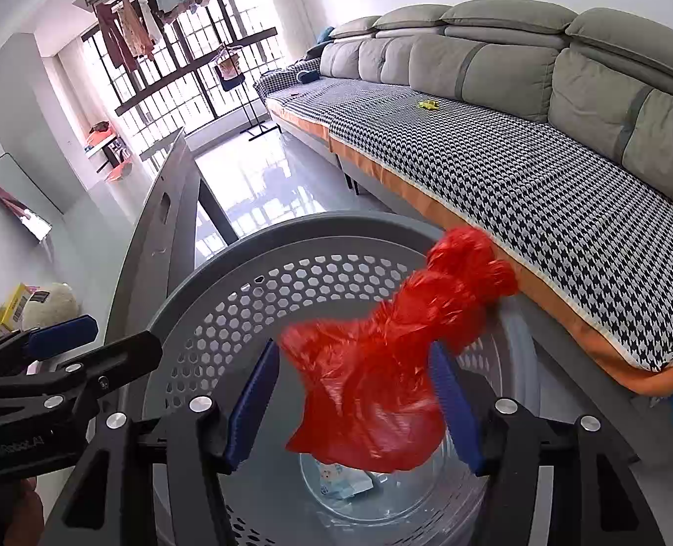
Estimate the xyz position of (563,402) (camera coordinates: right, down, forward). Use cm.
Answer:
(57.2, 33.3, 55.8)

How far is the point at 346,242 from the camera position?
0.765 feet

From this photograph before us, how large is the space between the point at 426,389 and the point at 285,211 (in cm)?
162.5

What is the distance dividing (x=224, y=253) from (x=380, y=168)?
776 millimetres

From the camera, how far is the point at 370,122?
3.318 ft

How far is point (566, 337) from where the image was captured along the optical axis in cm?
46.0

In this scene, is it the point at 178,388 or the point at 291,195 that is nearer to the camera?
the point at 178,388

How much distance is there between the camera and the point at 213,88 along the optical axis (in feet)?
10.006

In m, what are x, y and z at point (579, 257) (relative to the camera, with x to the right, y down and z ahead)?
(0.427, -0.029, 0.410)

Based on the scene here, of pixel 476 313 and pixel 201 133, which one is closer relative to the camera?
pixel 476 313

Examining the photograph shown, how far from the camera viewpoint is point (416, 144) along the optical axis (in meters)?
0.798

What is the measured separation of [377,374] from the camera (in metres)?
0.123

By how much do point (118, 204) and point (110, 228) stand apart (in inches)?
4.58

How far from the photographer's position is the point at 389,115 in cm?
104.3

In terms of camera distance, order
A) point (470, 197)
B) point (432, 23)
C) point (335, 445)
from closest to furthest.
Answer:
point (335, 445) → point (470, 197) → point (432, 23)

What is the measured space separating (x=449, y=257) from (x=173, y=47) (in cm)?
412.7

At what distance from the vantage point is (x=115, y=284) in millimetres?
230

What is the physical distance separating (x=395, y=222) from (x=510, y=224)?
17.81 inches

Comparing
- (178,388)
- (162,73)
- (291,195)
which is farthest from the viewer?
(162,73)

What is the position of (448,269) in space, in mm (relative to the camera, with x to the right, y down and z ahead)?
(53, -2, 137)

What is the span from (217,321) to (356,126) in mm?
973

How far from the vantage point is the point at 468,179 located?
627 millimetres

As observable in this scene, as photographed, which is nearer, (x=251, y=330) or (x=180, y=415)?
(x=180, y=415)
